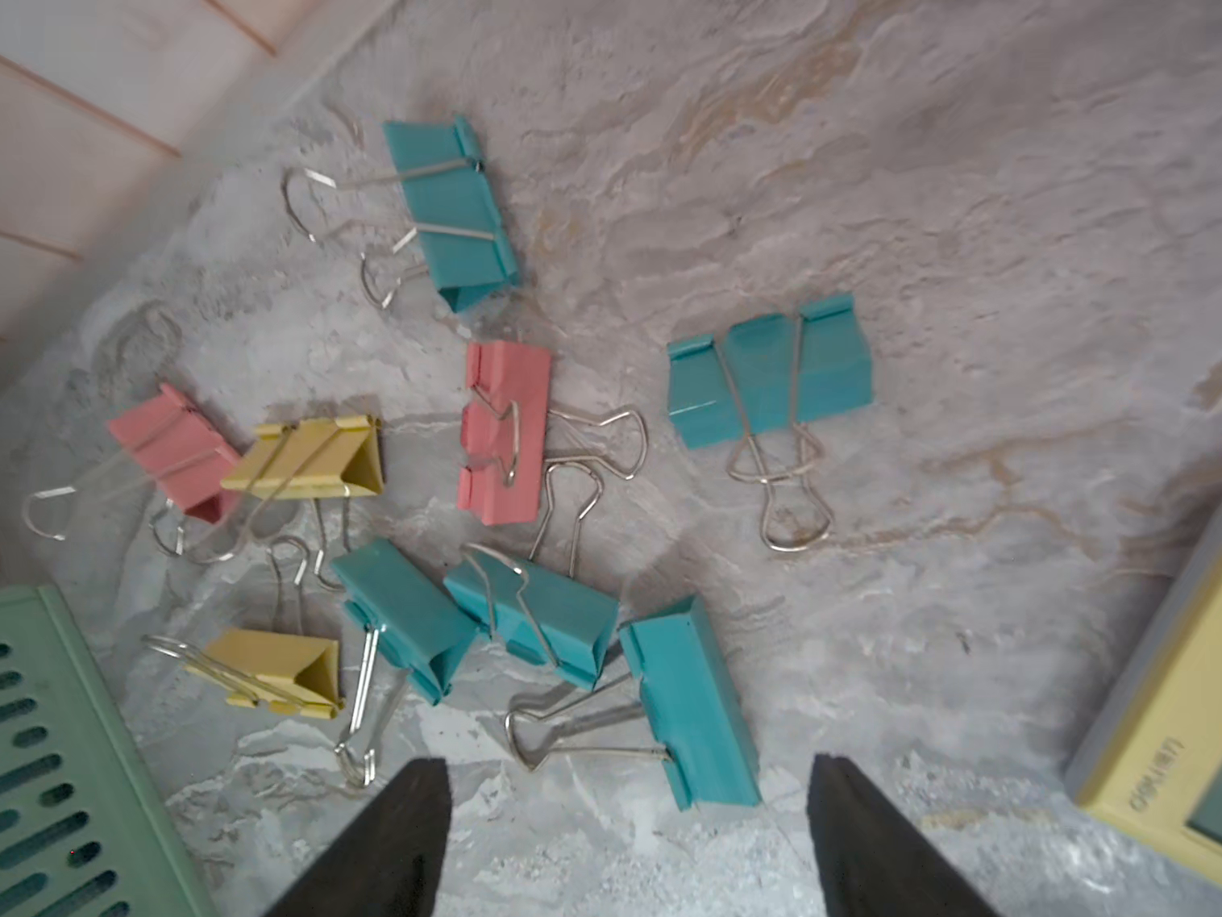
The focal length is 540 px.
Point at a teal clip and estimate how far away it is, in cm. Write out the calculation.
Pixel: (690, 703)
Opposite edges: (650, 726), (737, 695)
Size in the image = sqrt((737 - 650)**2 + (726 - 695)**2) = 92 px
Physical size ~ 2.7 cm
Distance from the camera = focal length * physical size / size in the image = 540 * 2.7 / 92 = 15.8 cm
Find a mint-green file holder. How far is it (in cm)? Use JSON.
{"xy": [1, 756], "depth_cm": 20.2}
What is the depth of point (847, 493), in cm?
15.1
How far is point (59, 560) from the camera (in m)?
0.244
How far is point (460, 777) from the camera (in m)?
0.190
